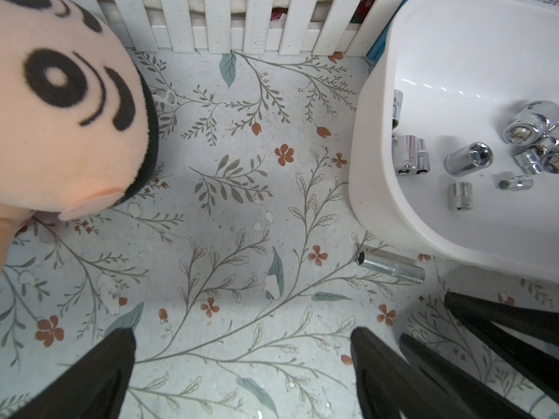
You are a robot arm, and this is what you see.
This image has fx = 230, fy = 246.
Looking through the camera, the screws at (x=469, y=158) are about one hundred seventy-seven millimetres away.
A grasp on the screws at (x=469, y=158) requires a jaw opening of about nineteen millimetres.
